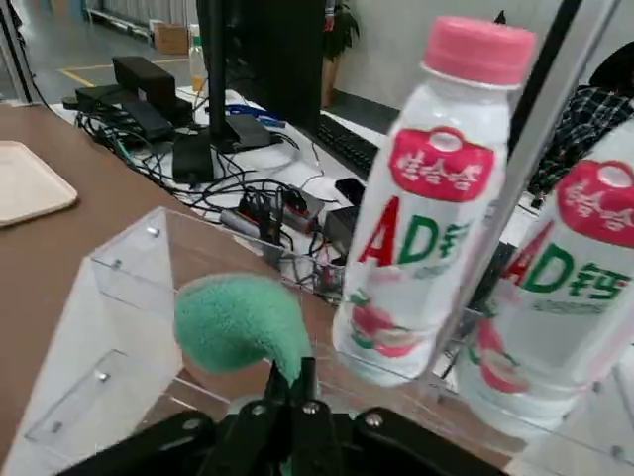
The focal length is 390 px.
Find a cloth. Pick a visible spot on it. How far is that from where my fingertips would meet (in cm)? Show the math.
Where the fingertips would meet: at (297, 374), depth ≈ 15.6 cm
Cloth: at (238, 321), depth ≈ 14.6 cm
Ahead = object depth - fingertip depth = 14.6 - 15.6 = -1.0 cm
Right of the fingertips ≈ -2.2 cm
Down from the fingertips ≈ -2.3 cm
Straight-line distance = √(ahead² + right² + down²) = √((-1.0)² + (-2.2)² + (-2.3)²) = 3.3 cm
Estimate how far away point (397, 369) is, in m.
0.227
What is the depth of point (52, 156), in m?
0.786
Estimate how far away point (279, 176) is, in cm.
86.1
